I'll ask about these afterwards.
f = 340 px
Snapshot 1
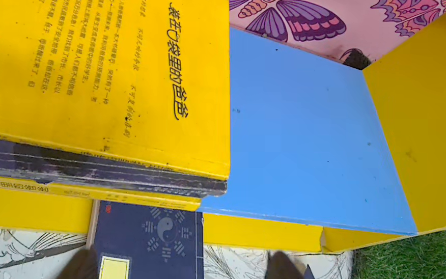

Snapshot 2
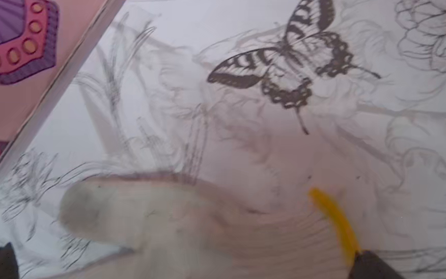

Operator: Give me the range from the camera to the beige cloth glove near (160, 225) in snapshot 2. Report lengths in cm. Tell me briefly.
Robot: Depth: 18.4 cm.
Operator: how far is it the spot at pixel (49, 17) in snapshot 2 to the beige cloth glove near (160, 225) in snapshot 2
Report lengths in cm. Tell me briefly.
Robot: Somewhere around 21.2 cm.
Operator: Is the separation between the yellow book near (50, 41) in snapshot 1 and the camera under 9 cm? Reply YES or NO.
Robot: NO
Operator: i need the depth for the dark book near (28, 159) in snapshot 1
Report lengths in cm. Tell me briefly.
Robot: Close to 17.9 cm.
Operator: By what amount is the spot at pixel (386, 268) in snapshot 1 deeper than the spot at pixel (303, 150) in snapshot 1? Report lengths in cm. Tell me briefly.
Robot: Looks like 18.7 cm.
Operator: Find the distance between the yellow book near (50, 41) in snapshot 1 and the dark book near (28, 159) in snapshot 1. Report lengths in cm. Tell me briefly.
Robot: That's roughly 6.4 cm.
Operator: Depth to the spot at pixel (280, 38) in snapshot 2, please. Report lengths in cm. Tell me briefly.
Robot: I'd estimate 20.6 cm.
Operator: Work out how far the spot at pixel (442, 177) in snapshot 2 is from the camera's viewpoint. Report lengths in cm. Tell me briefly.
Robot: About 16.6 cm from the camera.
